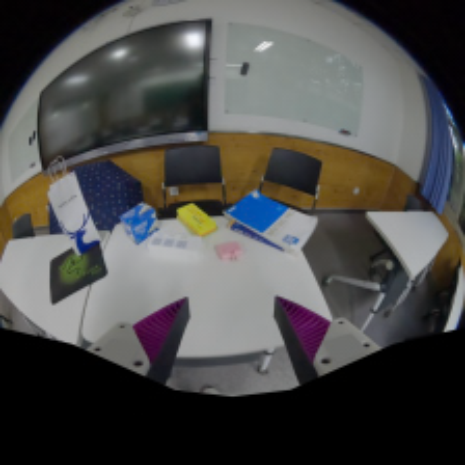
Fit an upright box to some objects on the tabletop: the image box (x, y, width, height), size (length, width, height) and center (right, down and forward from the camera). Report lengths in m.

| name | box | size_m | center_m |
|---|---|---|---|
| pink sticky note pad | [216, 241, 27, 18] | [0.076, 0.048, 0.022] | [-0.009, 0.060, 0.565] |

